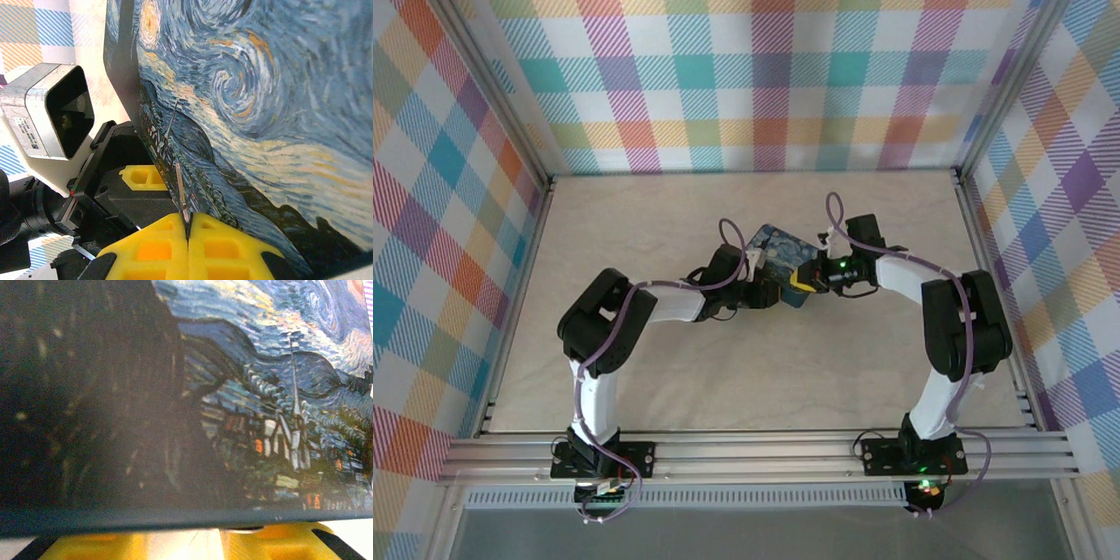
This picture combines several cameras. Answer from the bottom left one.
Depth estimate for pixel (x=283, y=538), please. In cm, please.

6.0

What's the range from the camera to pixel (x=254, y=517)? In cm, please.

6.6

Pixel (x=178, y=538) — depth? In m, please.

0.115

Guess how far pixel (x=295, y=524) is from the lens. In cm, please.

6.7

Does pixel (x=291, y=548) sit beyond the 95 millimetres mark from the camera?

No

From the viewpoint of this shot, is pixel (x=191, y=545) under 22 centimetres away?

Yes

